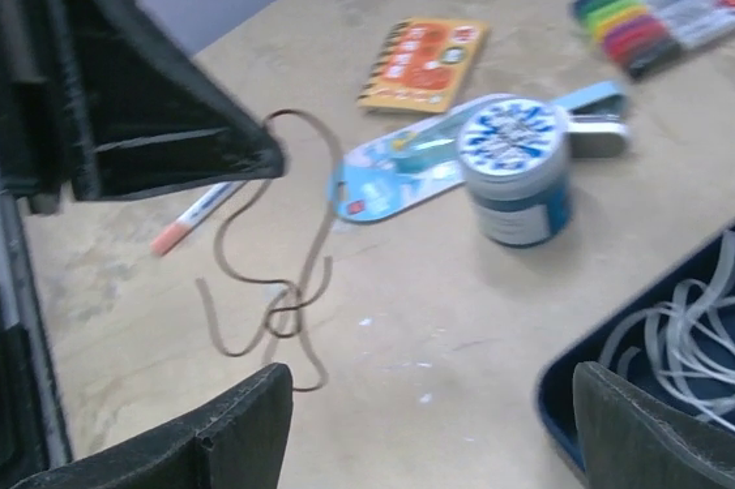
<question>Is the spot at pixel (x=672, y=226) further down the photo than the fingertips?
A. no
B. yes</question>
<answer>A</answer>
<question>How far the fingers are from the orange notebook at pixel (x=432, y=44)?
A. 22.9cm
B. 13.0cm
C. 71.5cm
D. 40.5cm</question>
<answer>D</answer>
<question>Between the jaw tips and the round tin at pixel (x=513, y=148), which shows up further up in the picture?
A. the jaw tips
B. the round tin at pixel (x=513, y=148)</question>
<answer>B</answer>
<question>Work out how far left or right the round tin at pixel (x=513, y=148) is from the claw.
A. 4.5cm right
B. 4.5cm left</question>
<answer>A</answer>
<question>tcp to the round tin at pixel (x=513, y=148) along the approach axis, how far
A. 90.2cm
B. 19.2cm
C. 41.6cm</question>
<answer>B</answer>
